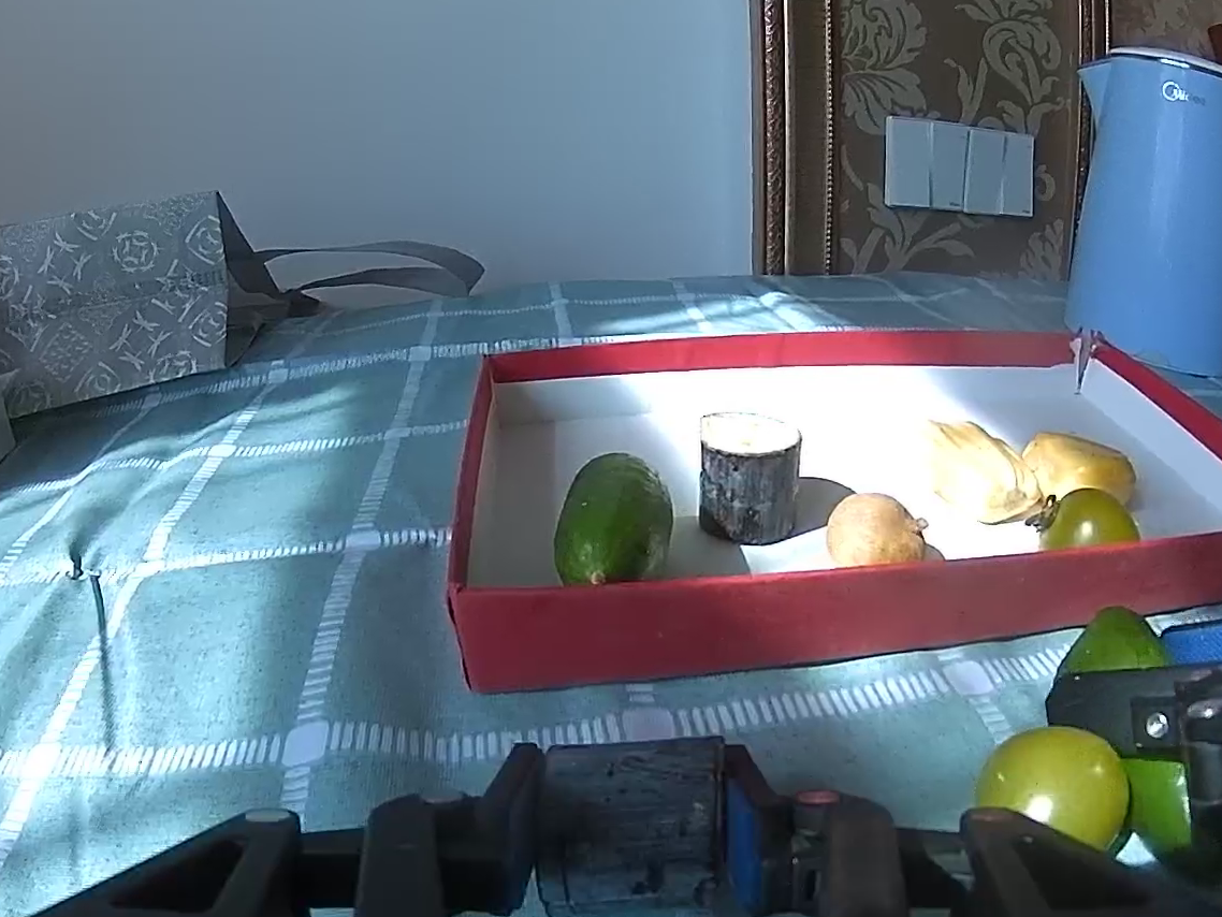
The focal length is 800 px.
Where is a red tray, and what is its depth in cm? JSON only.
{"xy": [524, 628], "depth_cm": 19.5}
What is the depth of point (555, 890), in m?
0.132
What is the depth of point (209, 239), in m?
0.413
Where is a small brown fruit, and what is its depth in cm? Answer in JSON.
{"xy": [870, 527], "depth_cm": 22.7}
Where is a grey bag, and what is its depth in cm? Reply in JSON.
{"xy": [88, 304], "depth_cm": 40.6}
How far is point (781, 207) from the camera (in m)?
0.655
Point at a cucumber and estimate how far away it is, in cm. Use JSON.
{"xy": [613, 527], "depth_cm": 20.0}
